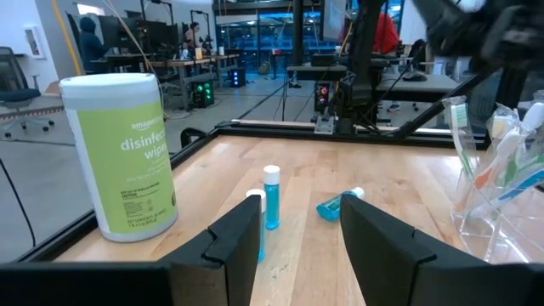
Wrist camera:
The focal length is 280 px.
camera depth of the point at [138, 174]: 0.35 m.
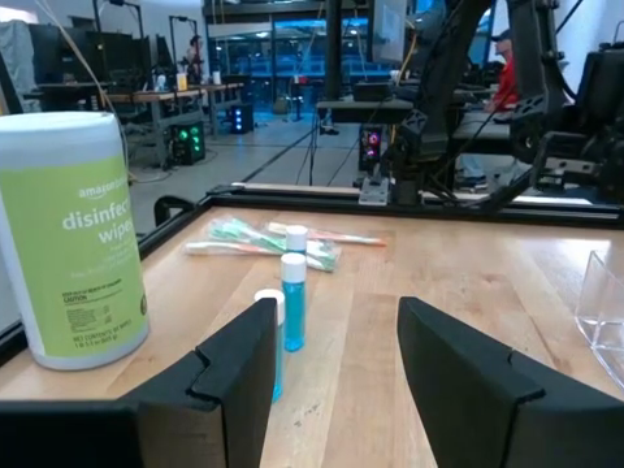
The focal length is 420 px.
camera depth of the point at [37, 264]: 0.33 m.
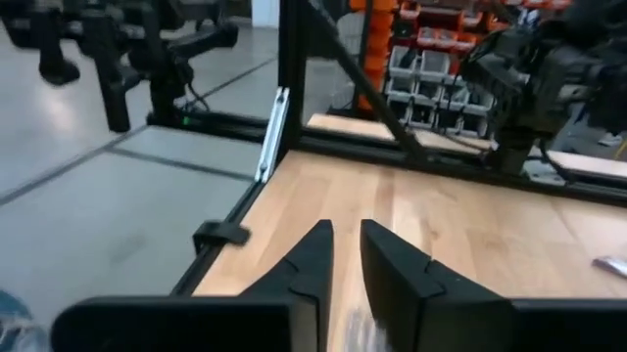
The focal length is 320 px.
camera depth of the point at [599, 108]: 0.29 m.
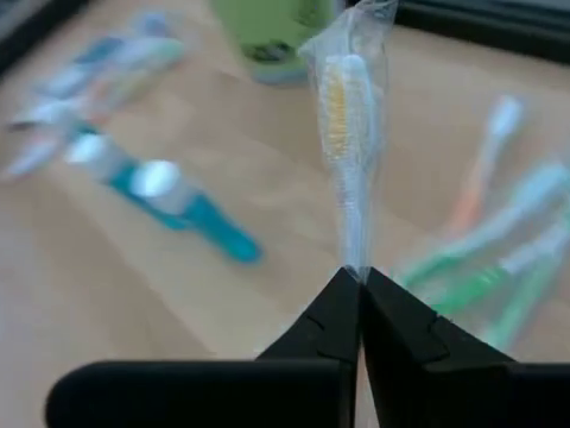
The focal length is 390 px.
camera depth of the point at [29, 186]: 0.42 m.
